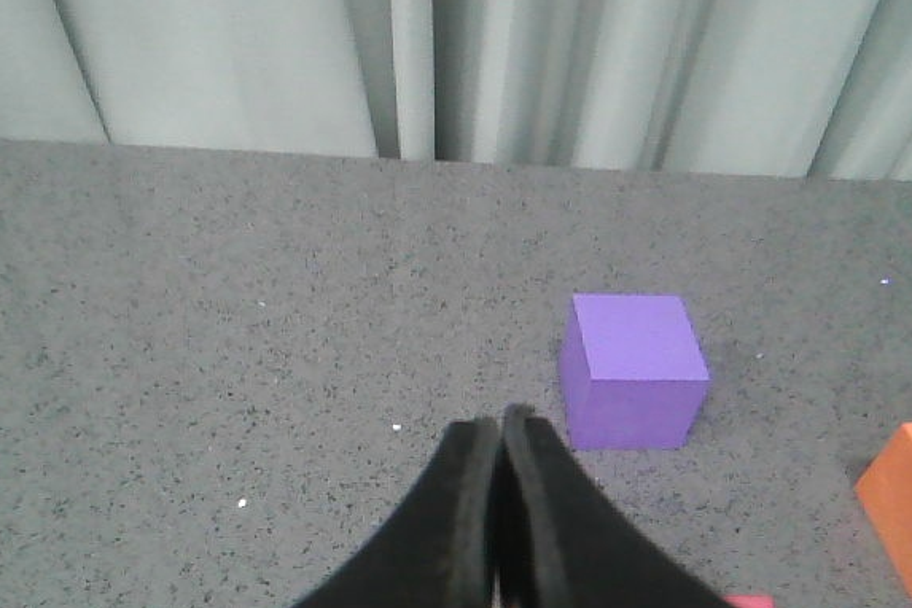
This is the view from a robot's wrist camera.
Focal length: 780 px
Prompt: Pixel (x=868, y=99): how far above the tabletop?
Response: approx. 6.3 cm

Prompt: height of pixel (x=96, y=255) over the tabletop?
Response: approx. 0.0 cm

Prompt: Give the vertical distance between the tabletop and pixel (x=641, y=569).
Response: approx. 28.1 cm

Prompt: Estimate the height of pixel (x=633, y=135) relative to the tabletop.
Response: approx. 2.1 cm

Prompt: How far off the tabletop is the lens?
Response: approx. 34.8 cm

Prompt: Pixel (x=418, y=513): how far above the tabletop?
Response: approx. 27.2 cm

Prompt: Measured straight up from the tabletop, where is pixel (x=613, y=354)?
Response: approx. 6.0 cm

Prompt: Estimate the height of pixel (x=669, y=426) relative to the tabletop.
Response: approx. 2.3 cm

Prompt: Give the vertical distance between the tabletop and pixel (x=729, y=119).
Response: approx. 3.8 cm

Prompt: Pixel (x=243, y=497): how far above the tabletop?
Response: approx. 0.0 cm

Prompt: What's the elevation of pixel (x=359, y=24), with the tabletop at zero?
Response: approx. 9.5 cm

